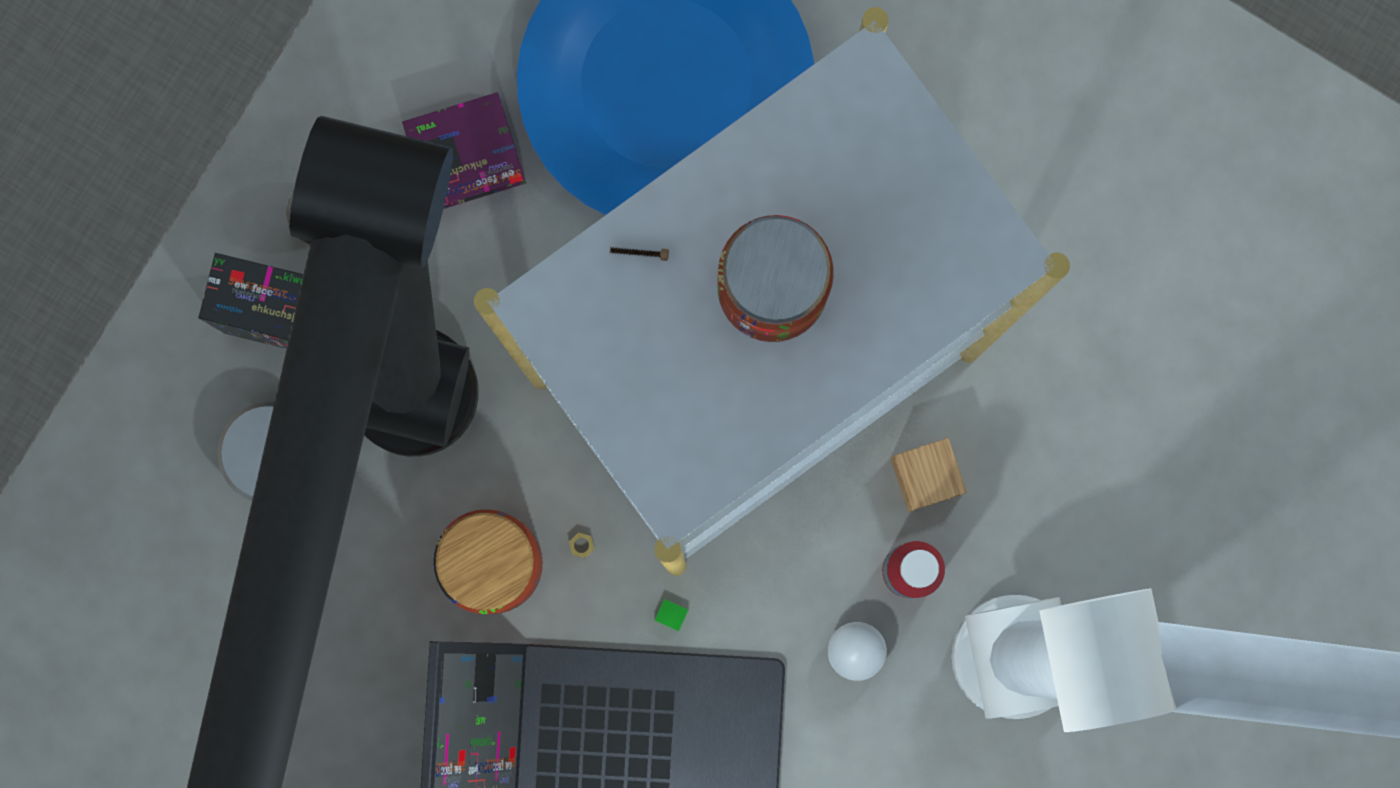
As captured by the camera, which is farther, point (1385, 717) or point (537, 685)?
point (537, 685)

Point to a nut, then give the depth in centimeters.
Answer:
[574,540], 282.2 centimeters

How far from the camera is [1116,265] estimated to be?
2.847 metres

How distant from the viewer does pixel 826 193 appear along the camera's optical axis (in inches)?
84.11

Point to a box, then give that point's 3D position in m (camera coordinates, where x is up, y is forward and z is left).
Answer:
(473, 146), at (0.208, 2.827, 0.190)

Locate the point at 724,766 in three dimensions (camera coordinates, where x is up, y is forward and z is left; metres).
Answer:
(-0.311, 2.807, -0.020)

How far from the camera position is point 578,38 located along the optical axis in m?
2.852

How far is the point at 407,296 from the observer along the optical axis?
7.840ft

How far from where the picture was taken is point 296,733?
111.08 inches

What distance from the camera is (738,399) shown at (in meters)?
2.128

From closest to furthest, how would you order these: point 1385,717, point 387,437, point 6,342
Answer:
point 1385,717, point 387,437, point 6,342

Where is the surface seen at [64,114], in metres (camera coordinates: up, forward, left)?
(0.305, 3.677, 0.694)

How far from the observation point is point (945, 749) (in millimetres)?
2820

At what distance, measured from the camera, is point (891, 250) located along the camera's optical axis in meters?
2.134

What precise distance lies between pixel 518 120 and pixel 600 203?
104mm

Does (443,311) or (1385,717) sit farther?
(443,311)

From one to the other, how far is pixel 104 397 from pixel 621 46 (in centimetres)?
52.8

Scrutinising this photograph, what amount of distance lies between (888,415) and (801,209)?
0.722 meters

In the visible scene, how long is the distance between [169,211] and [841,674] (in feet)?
3.938
